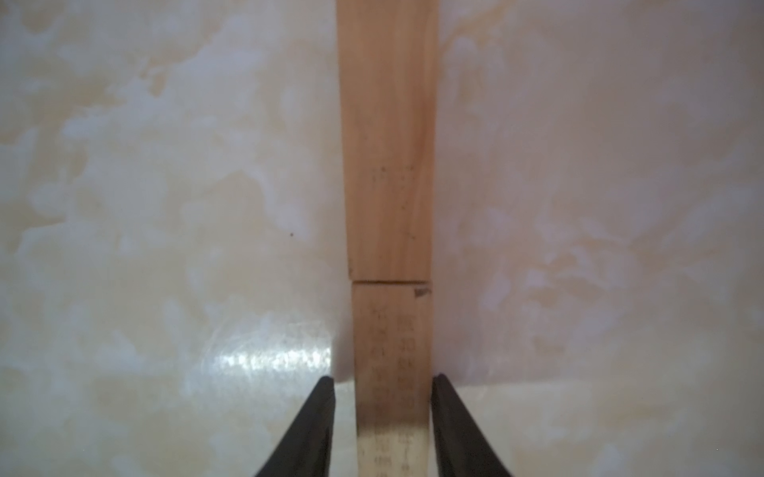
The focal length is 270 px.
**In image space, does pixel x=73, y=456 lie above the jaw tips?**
no

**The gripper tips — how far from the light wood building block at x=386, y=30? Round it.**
approximately 10 cm

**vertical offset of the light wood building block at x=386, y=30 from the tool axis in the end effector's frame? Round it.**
up: 10 cm

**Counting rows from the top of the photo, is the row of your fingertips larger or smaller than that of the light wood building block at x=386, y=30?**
larger

